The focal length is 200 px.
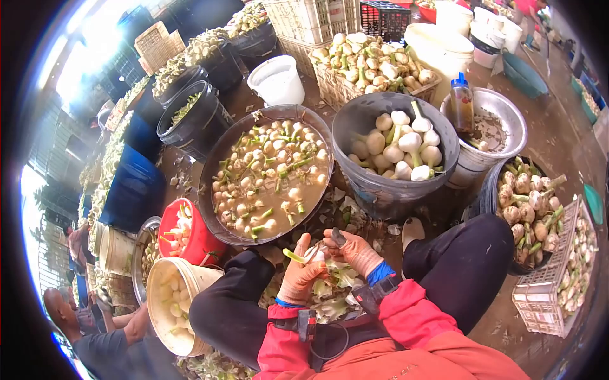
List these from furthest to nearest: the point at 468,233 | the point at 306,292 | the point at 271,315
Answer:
the point at 306,292 → the point at 271,315 → the point at 468,233

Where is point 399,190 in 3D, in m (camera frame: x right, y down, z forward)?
(0.166, -0.011, 0.403)

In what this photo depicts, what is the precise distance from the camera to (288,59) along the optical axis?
0.85 m

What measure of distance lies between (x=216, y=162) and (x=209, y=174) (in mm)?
70

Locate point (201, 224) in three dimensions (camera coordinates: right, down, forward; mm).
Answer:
(-468, 113, 652)

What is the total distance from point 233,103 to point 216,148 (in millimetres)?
684

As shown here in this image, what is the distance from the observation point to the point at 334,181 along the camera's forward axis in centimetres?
77.1

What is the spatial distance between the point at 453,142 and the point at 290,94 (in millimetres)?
742

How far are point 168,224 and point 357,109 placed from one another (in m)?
0.92

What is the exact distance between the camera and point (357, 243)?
41.0cm

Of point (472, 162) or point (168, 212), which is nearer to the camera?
point (472, 162)

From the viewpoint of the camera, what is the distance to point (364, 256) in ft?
1.28

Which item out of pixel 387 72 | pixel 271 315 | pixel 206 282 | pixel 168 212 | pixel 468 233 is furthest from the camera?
pixel 168 212

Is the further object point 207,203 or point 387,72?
point 207,203

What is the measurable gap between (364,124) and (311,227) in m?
0.42

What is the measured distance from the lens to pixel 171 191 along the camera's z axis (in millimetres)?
1097

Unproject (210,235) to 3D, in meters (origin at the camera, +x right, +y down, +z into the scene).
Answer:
(-0.460, 0.162, 0.699)

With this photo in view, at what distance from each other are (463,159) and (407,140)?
22.7 cm

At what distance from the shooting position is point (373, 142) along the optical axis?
1.699 ft

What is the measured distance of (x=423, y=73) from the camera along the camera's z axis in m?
0.55

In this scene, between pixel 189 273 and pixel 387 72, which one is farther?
pixel 387 72

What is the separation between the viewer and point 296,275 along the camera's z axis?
1.193 feet

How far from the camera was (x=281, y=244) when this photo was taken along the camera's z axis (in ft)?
2.45
